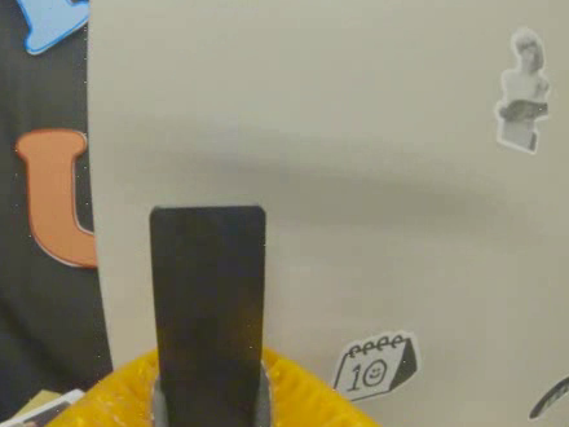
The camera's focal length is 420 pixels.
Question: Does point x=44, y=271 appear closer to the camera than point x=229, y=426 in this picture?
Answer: no

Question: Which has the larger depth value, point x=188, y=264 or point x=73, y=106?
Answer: point x=73, y=106

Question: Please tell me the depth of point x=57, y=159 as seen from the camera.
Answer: 68.1 cm

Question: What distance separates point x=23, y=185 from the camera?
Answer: 69.2 cm

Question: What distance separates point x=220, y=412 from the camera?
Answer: 11.6 cm

